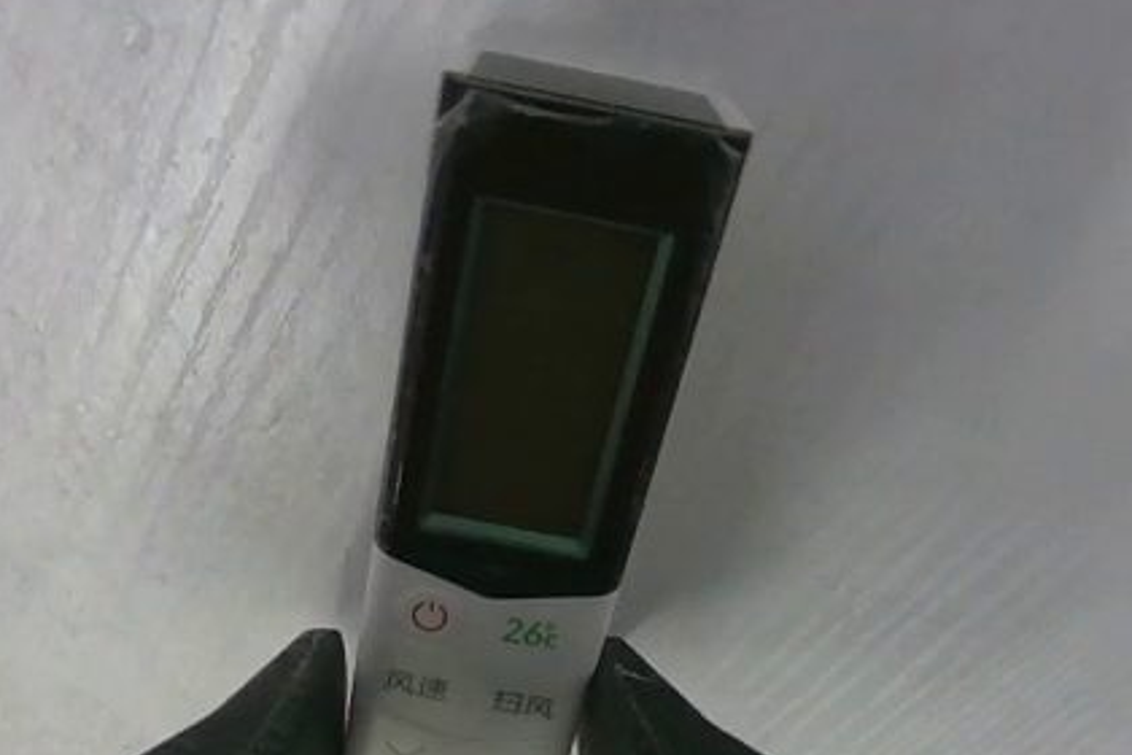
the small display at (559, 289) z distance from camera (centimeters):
10
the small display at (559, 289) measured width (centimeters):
2
